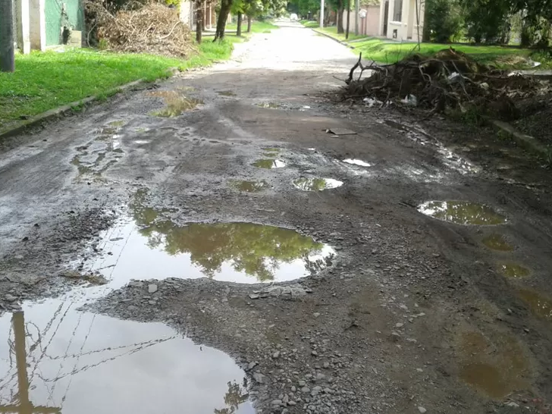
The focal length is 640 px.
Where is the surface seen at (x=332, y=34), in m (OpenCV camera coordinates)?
(5.49, -16.76, 61.73)

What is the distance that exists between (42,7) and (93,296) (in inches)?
818

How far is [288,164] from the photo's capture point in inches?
327

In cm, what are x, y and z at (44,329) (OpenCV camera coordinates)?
(-145, 77, 409)

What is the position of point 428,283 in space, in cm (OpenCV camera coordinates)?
(115, 58, 476)

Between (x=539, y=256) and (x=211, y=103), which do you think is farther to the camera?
(x=211, y=103)

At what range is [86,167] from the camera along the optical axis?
7876mm

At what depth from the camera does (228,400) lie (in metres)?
3.39

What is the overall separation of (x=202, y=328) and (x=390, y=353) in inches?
47.2

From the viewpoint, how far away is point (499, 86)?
13591mm

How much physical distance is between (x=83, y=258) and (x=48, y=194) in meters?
1.83

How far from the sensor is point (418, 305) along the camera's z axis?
442cm

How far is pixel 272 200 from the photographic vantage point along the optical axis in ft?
21.9

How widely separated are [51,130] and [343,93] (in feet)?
25.1

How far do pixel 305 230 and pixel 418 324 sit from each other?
6.16ft

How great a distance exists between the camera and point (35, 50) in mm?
22265

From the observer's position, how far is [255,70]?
2232cm

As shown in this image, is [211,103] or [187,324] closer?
[187,324]

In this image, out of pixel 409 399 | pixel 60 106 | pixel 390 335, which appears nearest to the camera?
pixel 409 399

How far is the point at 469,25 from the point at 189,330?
33.2 meters

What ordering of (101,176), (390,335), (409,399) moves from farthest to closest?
(101,176) > (390,335) > (409,399)

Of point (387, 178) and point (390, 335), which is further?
point (387, 178)

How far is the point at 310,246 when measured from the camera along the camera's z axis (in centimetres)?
548
